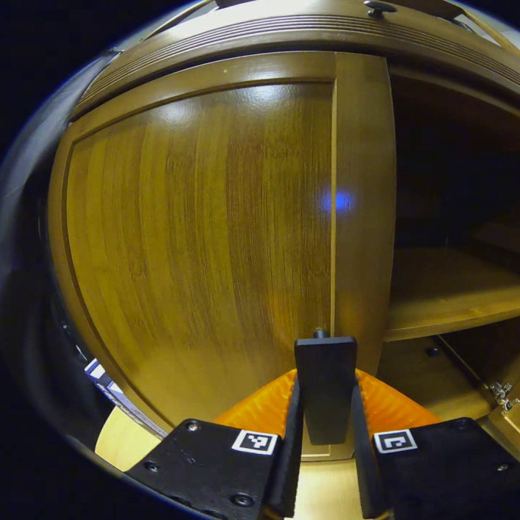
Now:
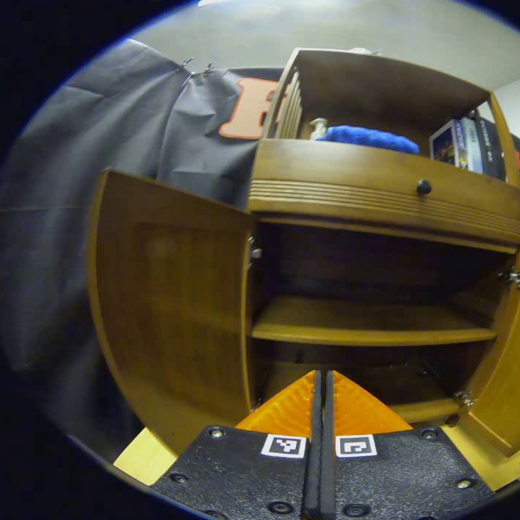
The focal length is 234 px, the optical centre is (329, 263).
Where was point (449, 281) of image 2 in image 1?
[465, 209]
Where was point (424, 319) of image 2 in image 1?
[437, 268]
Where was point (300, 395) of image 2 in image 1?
on the gripper
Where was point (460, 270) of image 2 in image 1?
[482, 189]
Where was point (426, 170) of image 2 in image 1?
out of view
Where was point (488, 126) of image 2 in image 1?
out of view
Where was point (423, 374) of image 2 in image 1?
[434, 351]
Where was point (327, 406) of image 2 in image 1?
on the gripper
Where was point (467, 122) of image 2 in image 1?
out of view
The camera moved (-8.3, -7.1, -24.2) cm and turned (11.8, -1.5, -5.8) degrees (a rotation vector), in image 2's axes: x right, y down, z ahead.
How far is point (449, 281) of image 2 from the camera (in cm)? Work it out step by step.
Same point in image 1: (465, 209)
Lens distortion: too large to triangulate
Depth ~ 63.5 cm
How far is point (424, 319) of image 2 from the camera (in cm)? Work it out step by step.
Same point in image 1: (437, 268)
Lens distortion: too large to triangulate
Depth ~ 51.1 cm
